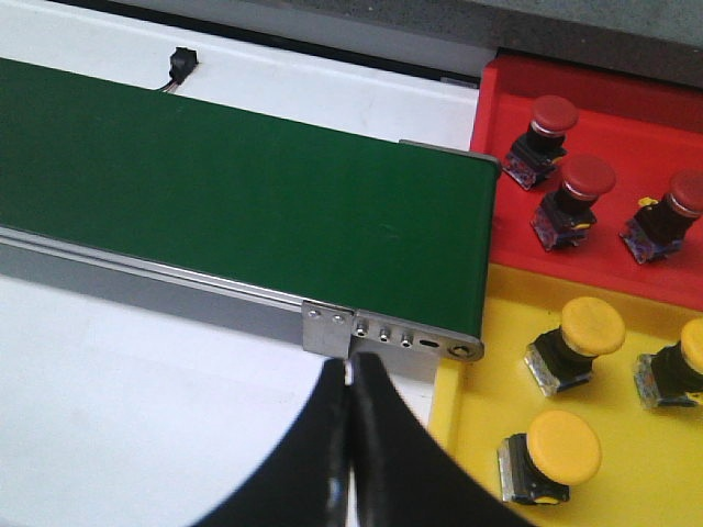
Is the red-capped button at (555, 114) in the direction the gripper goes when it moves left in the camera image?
no

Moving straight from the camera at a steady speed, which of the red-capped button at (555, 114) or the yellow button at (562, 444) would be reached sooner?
the yellow button

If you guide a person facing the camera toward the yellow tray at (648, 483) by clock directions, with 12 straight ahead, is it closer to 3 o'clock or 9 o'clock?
9 o'clock

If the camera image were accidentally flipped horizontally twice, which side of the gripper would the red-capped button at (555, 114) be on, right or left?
right

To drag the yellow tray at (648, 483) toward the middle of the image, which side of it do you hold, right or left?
left

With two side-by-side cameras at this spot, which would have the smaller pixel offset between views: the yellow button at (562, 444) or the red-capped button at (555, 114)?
the red-capped button

